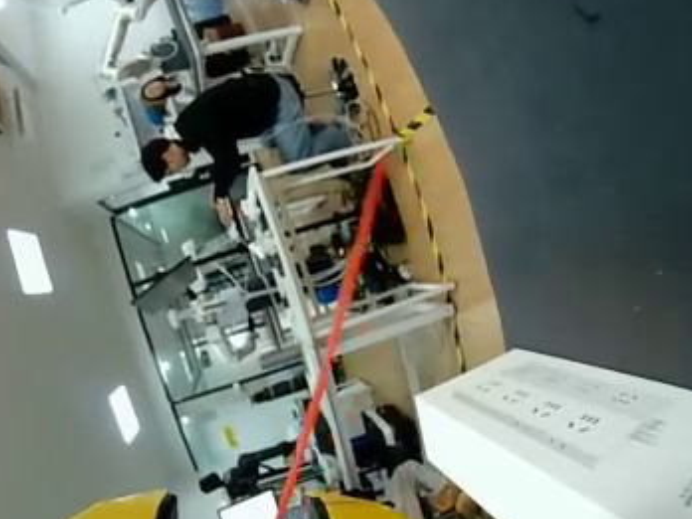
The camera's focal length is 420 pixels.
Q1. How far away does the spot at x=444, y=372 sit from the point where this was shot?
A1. 2.273m

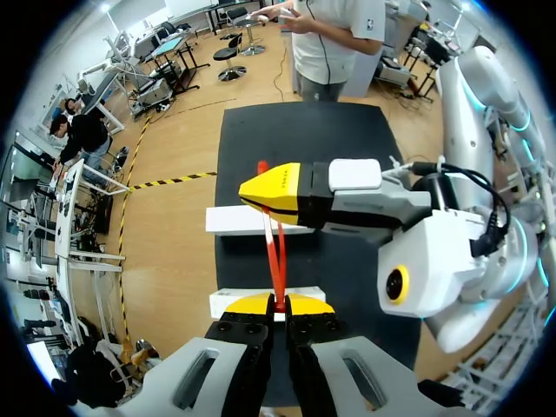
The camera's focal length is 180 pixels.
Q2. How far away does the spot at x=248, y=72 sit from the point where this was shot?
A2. 1.775m

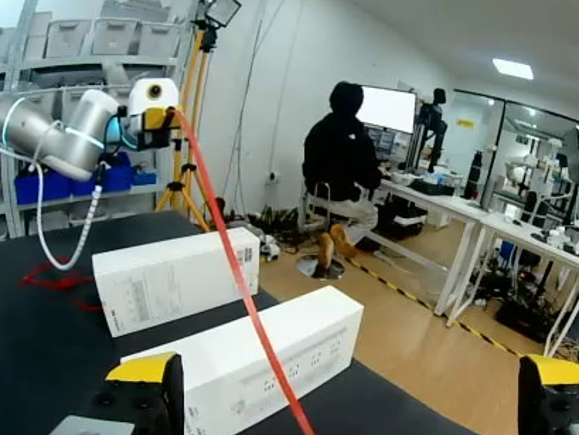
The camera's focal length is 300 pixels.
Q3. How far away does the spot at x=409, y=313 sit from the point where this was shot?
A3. 1.782m

